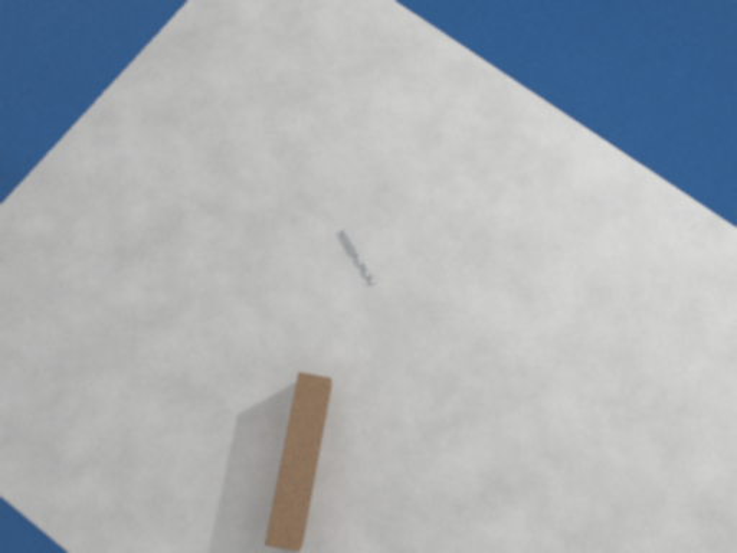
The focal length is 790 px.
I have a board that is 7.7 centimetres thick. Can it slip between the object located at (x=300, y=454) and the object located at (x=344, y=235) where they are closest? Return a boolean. true
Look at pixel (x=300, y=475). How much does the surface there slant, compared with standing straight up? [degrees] 90
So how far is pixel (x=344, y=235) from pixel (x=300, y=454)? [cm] 27.2
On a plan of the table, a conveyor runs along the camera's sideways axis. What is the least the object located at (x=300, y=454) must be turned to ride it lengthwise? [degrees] 80
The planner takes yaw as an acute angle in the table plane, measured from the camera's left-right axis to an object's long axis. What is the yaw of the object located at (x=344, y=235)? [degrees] 59
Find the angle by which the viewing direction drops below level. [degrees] 76
